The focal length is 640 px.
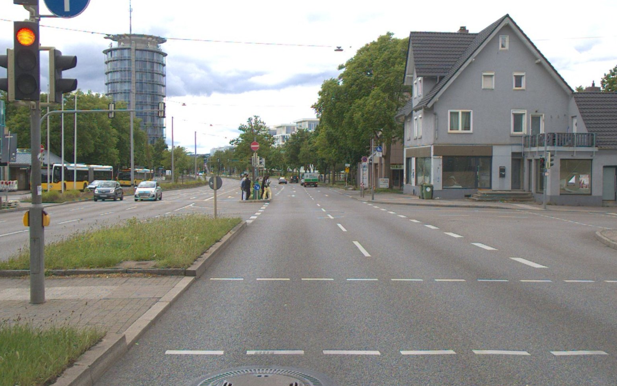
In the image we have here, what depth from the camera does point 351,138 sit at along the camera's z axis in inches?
2388

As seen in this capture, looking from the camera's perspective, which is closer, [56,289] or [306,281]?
[56,289]

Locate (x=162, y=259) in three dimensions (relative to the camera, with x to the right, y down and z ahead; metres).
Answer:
(-2.40, 1.05, 10.58)

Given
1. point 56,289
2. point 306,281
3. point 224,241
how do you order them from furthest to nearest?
point 224,241 → point 306,281 → point 56,289

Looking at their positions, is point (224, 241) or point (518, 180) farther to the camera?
point (518, 180)

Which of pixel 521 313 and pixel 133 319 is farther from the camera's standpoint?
pixel 521 313

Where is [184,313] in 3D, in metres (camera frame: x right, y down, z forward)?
(-1.42, 1.31, 7.34)

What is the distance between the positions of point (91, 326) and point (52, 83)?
287 cm

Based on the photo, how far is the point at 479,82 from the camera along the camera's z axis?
143 feet

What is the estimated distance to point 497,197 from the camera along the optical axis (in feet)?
139

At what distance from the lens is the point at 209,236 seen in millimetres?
13746

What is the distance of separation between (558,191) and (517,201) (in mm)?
2585

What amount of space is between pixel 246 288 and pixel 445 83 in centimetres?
3641

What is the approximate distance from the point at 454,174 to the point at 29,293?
49.2 m

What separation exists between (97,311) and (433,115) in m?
38.8

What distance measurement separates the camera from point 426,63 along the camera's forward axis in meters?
46.9

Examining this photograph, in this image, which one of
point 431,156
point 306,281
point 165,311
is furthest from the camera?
point 431,156

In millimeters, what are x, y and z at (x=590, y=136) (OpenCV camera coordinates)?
(17551, -3332, 39624)

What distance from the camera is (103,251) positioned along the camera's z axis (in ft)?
35.5

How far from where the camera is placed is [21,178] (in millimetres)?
72450

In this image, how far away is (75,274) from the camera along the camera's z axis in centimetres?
969

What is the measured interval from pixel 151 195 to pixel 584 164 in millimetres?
31128

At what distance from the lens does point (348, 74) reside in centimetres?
6155
